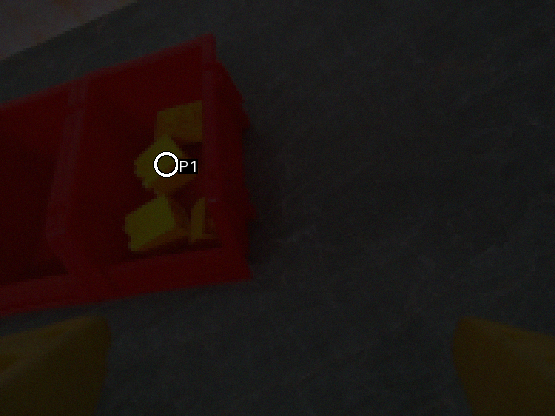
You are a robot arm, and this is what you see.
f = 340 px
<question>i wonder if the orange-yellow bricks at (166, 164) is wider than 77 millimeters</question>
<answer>No.</answer>
